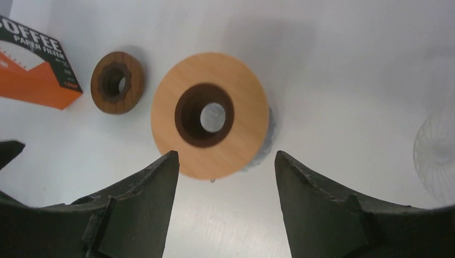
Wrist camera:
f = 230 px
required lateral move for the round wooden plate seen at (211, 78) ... left
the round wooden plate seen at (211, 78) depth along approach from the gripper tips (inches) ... 3.6
